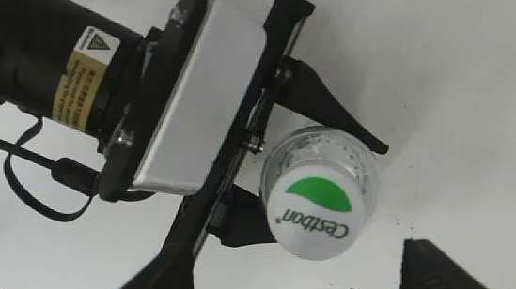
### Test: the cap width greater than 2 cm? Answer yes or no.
yes

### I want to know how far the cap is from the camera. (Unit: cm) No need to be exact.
15 cm

